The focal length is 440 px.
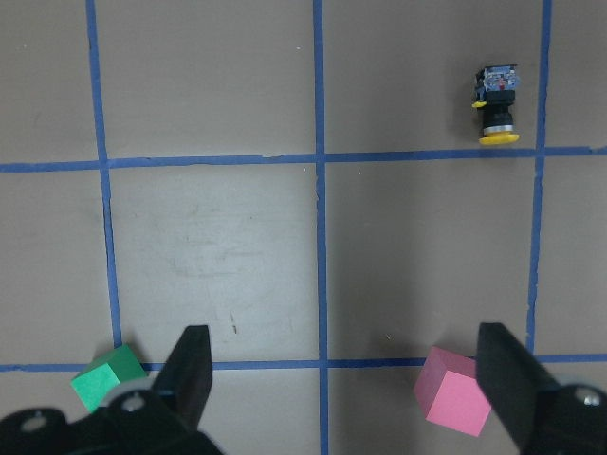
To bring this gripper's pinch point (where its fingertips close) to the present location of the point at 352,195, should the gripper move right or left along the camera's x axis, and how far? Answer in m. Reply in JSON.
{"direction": "right", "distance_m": 0.034}

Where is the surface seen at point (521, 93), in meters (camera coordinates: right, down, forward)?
(0.225, -0.142, 0.474)

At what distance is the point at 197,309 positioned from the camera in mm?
510

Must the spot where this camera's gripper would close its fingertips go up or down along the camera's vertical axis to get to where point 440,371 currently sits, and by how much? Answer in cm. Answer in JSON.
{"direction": "down", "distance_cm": 11.6}

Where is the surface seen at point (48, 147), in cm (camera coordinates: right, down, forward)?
(-28.7, -8.6, 48.3)

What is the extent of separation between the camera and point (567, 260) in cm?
50.0

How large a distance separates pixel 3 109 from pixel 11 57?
0.056 metres

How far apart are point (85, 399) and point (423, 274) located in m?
0.393

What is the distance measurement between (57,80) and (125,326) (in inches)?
11.09

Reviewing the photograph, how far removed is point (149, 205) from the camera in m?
0.492

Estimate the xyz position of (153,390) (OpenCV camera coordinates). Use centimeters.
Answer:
(-3.9, 4.0, 10.8)

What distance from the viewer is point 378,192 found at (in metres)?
0.489

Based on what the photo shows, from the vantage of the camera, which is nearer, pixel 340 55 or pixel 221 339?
pixel 340 55

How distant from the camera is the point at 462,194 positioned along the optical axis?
1.606 ft

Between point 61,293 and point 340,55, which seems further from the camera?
point 61,293

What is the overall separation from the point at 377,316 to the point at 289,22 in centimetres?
33.5

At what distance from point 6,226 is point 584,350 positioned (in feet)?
2.225

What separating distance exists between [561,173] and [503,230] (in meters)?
0.087

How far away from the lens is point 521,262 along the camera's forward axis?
50.0 cm

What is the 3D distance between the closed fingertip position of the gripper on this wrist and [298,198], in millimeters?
339

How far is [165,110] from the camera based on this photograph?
477 mm

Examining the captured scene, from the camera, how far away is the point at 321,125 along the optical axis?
47.8cm

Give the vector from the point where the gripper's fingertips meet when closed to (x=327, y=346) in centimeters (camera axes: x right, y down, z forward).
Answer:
(0.8, 10.2, 35.7)

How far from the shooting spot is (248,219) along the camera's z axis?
1.622 ft
